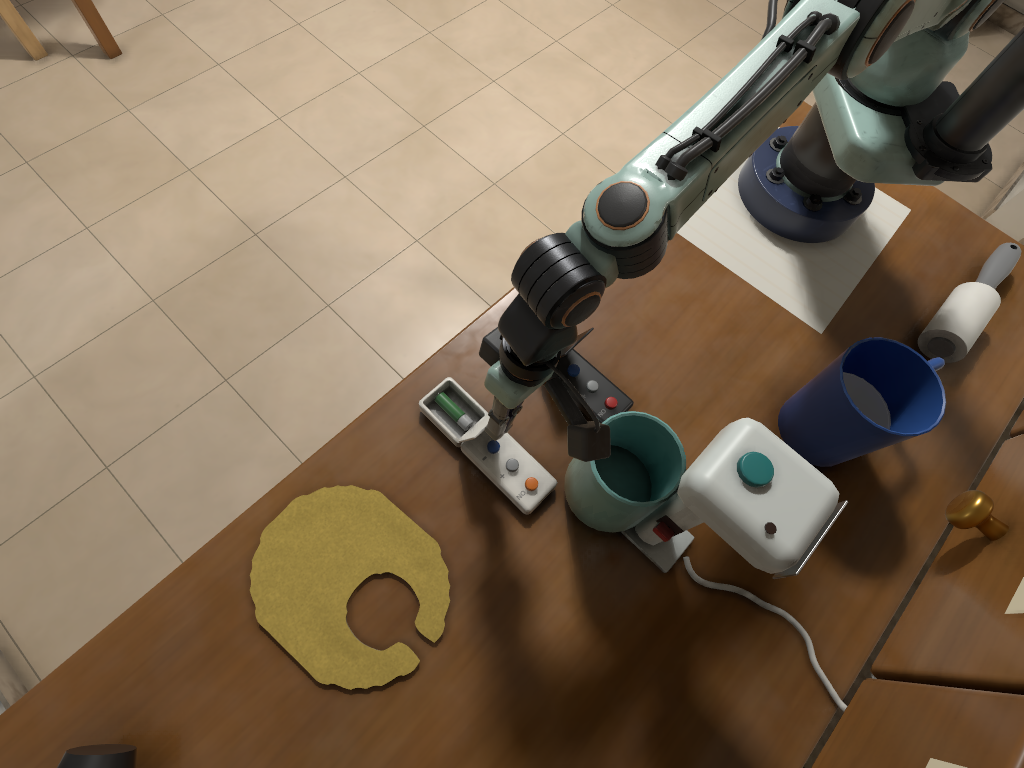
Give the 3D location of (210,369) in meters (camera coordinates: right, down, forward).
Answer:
(-0.786, -0.038, 1.477)

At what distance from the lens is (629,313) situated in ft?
2.315

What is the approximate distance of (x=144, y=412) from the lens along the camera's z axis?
4.651 feet

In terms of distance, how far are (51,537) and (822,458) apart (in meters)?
1.559

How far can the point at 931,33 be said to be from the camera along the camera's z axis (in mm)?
574

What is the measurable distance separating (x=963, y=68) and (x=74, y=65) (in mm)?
3251

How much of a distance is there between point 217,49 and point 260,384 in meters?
1.295

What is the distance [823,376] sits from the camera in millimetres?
579

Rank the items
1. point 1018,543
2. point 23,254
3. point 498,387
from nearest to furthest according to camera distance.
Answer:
1. point 1018,543
2. point 498,387
3. point 23,254

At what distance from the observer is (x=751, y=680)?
548 mm

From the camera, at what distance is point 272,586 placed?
54.3 centimetres

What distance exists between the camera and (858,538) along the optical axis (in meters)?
0.614

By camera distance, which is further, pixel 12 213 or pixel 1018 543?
pixel 12 213

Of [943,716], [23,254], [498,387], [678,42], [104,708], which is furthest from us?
[678,42]

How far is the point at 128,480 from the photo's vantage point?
1349 mm

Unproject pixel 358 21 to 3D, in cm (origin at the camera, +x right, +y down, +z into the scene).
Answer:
(-55.9, -131.9, 206.2)

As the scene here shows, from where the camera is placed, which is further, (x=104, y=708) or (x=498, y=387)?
(x=104, y=708)

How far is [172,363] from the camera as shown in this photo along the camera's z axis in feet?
4.841

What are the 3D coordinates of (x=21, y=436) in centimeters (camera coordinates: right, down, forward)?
(-118.6, 12.7, 136.9)

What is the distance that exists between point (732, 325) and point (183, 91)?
78.04 inches

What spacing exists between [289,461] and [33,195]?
45.25 inches

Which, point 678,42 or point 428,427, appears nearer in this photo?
point 428,427

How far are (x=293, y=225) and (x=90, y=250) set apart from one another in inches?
21.70
